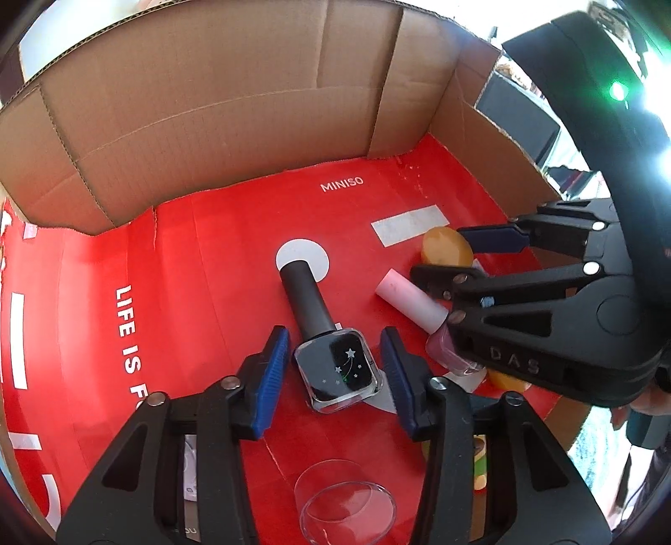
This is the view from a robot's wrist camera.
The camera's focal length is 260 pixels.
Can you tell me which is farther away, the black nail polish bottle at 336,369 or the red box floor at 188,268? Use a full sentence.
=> For the black nail polish bottle at 336,369 versus the red box floor at 188,268, the deeper object is the red box floor.
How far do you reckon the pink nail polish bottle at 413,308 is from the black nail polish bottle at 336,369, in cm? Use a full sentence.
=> distance from the pink nail polish bottle at 413,308 to the black nail polish bottle at 336,369 is roughly 5.5 centimeters
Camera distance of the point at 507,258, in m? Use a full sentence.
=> The distance from the camera to the point at 507,258 is 0.167 meters.
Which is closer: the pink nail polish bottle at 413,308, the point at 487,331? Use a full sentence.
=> Measured from the camera, the closer of the pink nail polish bottle at 413,308 and the point at 487,331 is the point at 487,331.
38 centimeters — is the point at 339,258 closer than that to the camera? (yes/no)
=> yes
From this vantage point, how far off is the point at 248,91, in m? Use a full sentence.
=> The camera sees the point at 248,91 at a depth of 0.119 meters.
